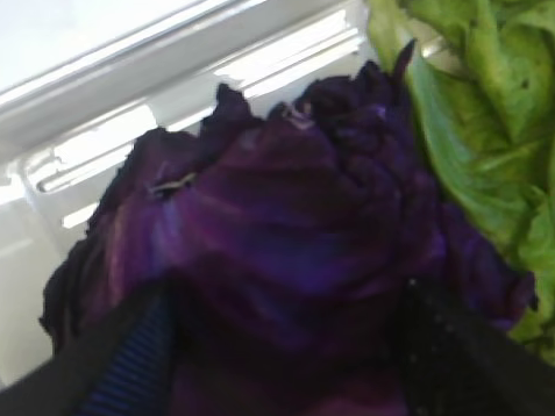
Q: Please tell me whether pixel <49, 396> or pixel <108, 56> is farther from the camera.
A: Farther: pixel <108, 56>
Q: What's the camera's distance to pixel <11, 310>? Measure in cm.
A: That's 15.1 cm.
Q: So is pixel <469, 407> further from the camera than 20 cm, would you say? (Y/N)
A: N.
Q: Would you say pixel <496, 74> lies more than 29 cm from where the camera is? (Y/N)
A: N.
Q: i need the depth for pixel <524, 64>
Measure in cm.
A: Depth: 14.5 cm.
